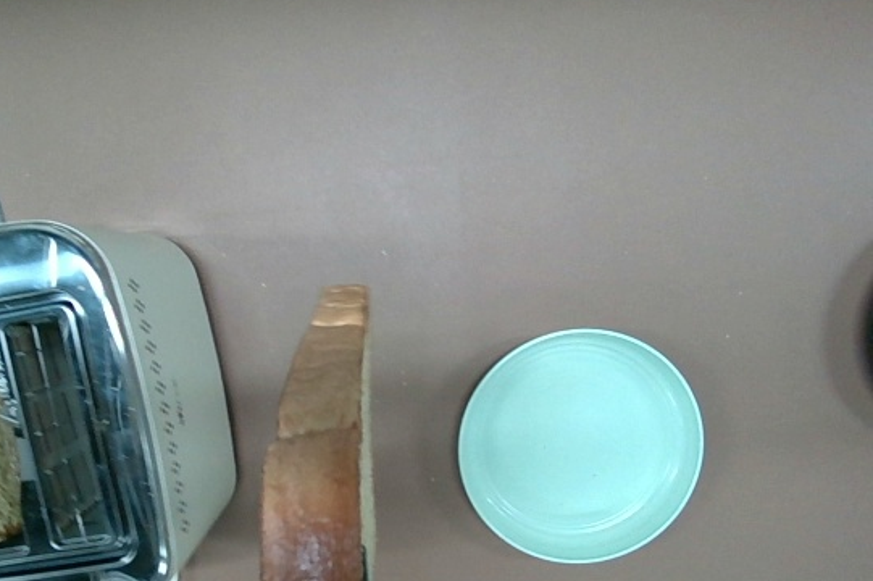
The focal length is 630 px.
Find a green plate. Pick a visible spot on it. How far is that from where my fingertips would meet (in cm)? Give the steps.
Where the fingertips would meet: pixel (322, 580), depth ≈ 16.4 cm
Green plate: pixel (581, 446), depth ≈ 52.8 cm
Ahead = object depth - fingertip depth = 52.8 - 16.4 = 36.4 cm
Right of the fingertips ≈ 19.7 cm
Down from the fingertips ≈ 2.4 cm
Straight-line distance = sqrt(ahead^2 + right^2 + down^2) = sqrt(36.4^2 + 19.7^2 + 2.4^2) = 41.5 cm
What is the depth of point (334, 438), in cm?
12.4
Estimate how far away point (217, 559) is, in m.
0.567
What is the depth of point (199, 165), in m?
0.520
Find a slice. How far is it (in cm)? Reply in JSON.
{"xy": [318, 484], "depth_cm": 11.7}
